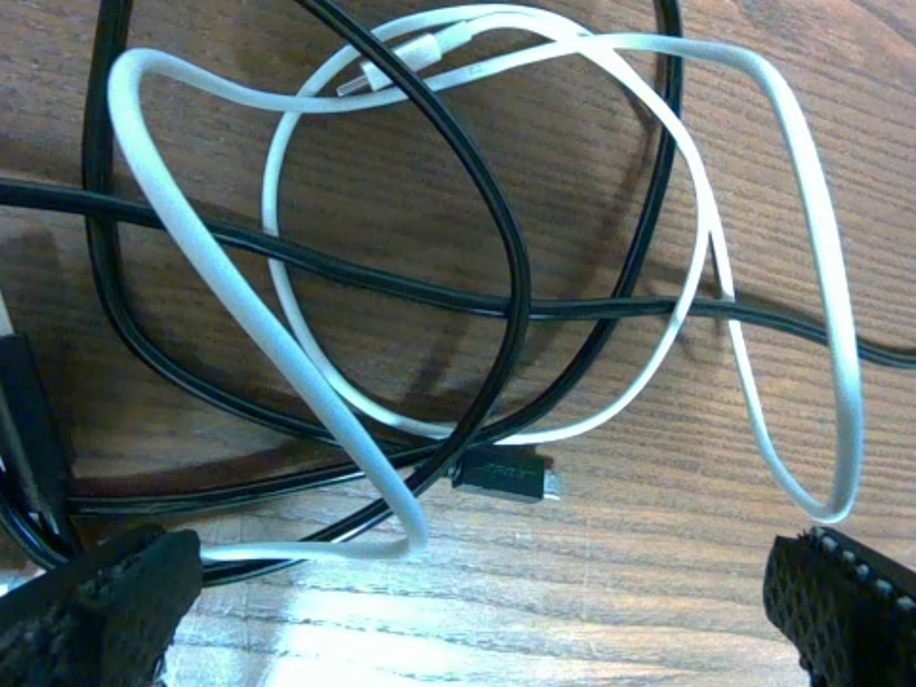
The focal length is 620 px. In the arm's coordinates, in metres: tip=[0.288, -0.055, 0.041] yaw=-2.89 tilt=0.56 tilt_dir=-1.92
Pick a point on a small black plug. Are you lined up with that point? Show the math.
Small black plug: at (502, 474)
Spot straight below the gripper: (428, 508)
Gap right in the image ≈ 0.020 m
Gap up in the image ≈ 0.004 m
Image right, in the arm's axes = (cos(yaw), sin(yaw)) = (cos(-2.89), sin(-2.89)) = (-0.969, -0.249)
Image up, in the arm's axes = (-sin(yaw), cos(yaw)) = (0.249, -0.969)
Move = gap right × image right + gap up × image up = 0.020 × (-0.969, -0.249) + 0.004 × (0.249, -0.969) = (-0.018, -0.009) m
Goal = tip + move = (0.288, -0.055) + (-0.018, -0.009) = (0.270, -0.064) m
Length of the move = √((-0.018)² + (-0.009)²) = 0.02012 m
Lined up (within 0.02 m)? 0.02012 ≥ 0.02, so no
